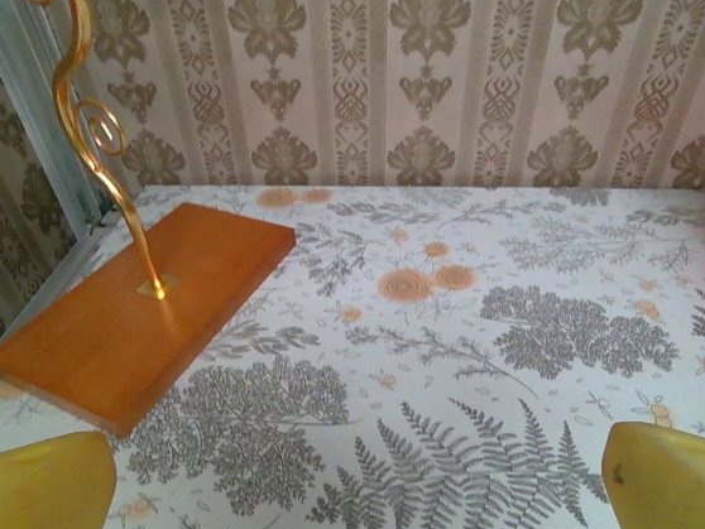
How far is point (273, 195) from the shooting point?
0.51 metres

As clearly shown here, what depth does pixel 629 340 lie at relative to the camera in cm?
34.0

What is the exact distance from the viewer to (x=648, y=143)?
0.48 metres

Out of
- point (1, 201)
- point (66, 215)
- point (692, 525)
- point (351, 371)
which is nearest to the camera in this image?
point (692, 525)

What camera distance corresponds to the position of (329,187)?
1.690 ft

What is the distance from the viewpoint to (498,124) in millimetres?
480

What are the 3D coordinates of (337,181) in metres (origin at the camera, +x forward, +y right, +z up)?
(0.529, -0.016, 0.089)

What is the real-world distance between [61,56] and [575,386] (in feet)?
1.80

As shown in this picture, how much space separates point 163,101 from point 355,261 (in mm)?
255

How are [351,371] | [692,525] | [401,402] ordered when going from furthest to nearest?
[351,371]
[401,402]
[692,525]

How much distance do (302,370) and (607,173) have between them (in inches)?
15.01

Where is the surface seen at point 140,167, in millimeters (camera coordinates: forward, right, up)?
(531, -230, 105)

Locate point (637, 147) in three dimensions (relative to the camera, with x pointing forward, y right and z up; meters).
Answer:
(0.487, 0.282, 0.116)

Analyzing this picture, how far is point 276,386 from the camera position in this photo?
319 millimetres

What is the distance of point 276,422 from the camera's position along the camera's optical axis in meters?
0.30

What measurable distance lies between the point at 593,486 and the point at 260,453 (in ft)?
0.60

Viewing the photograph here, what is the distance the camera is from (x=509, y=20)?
1.378 ft

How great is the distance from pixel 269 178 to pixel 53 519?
476mm

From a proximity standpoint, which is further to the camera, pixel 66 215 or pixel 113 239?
pixel 66 215

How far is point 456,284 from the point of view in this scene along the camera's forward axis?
1.282 feet

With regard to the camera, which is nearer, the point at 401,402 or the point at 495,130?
the point at 401,402

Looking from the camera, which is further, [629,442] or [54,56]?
[54,56]

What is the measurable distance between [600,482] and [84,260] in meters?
0.44
